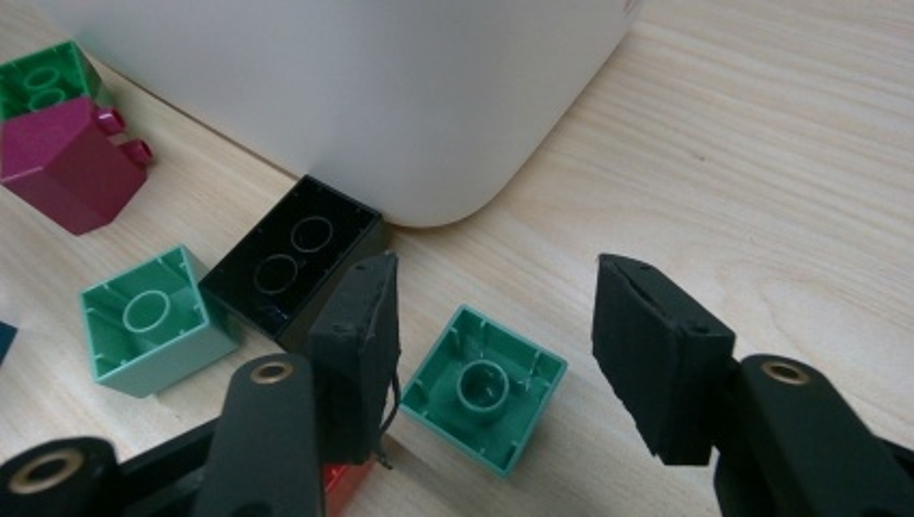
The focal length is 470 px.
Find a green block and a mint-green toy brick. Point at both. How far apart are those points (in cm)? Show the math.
Green block: pixel (483, 382), depth ≈ 12.3 cm
Mint-green toy brick: pixel (156, 332), depth ≈ 13.2 cm
Gap across the image ≈ 9.3 cm
Depth gap = 13.2 - 12.3 = 0.9 cm
Distance = √(gap across the image² + depth gap²) = √(9.3² + 0.9²) = 9.3 cm
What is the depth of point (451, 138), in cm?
11.8
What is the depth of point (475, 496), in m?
0.124
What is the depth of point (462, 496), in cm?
12.4
